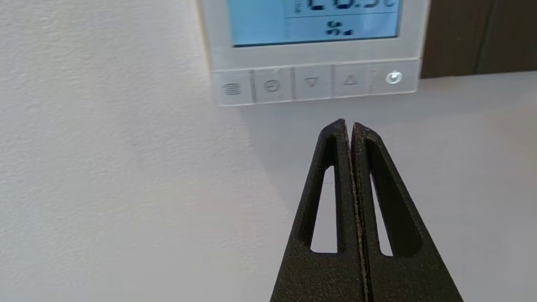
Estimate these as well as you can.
true width of the buttons ... 14 millimeters
the buttons depth value ... 155 millimeters
